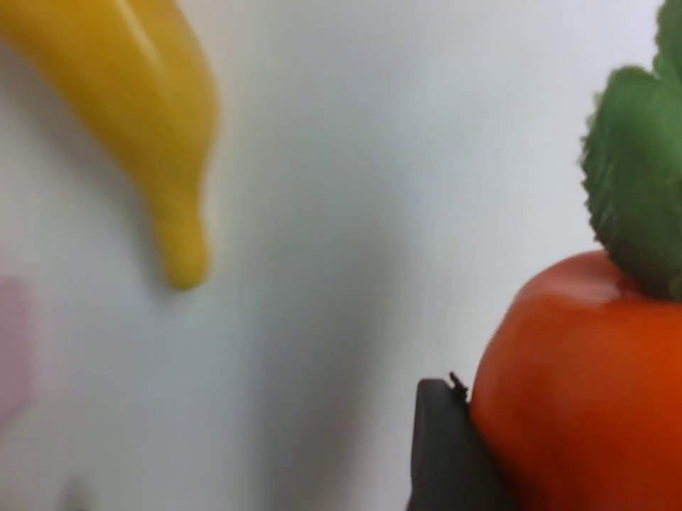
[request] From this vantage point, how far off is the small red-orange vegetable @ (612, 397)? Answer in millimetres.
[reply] Depth: 76 millimetres.
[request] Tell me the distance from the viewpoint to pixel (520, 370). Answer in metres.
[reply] I'd say 0.09 metres.
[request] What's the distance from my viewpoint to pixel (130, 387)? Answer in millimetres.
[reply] The camera is 173 millimetres from pixel (130, 387).
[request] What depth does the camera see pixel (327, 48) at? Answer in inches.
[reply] Estimated at 6 inches.
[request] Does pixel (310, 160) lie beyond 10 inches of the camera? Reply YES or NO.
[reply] NO
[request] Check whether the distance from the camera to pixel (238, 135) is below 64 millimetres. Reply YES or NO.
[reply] NO
